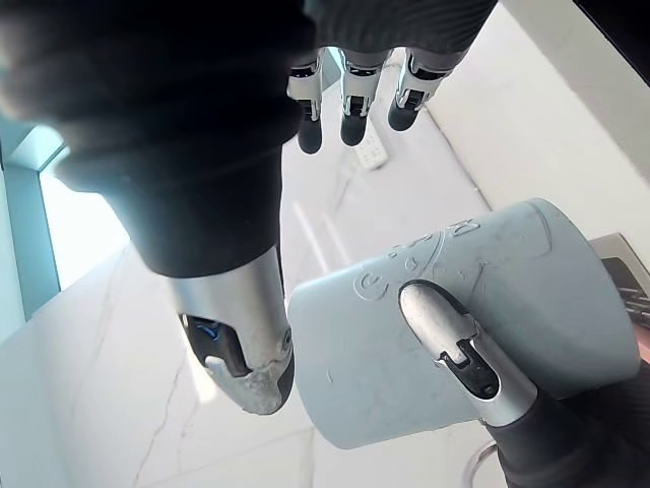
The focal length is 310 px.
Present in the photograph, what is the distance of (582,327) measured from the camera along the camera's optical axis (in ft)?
0.304

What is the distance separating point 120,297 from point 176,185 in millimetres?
1125

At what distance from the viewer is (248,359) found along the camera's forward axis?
7.3 centimetres

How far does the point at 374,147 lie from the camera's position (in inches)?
35.53

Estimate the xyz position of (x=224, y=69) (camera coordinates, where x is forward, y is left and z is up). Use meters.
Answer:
(0.045, 0.014, 0.027)

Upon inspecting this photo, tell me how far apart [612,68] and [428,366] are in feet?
0.942

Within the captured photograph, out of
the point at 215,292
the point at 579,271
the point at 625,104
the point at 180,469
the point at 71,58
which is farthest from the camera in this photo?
the point at 180,469

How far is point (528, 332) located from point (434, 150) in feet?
2.691

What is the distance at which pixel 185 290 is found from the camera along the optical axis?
0.205 ft

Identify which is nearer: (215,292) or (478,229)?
(215,292)

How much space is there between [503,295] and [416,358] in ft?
0.118

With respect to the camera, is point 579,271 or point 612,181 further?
point 612,181

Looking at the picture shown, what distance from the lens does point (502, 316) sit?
101 mm

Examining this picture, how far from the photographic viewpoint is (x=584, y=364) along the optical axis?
9.2cm

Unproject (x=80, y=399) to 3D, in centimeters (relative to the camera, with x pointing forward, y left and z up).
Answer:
(97.8, 75.8, -46.2)

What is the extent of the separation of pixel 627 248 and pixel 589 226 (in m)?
0.051

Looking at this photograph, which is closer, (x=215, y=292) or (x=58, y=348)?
(x=215, y=292)

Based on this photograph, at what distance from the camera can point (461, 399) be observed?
106 millimetres

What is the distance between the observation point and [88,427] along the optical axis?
948 millimetres

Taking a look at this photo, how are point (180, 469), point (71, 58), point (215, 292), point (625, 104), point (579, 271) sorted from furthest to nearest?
point (180, 469)
point (625, 104)
point (579, 271)
point (215, 292)
point (71, 58)

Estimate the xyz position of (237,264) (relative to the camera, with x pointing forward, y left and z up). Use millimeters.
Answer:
(61, 16, -2)

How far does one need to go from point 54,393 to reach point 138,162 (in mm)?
1386

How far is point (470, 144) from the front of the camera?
496 millimetres
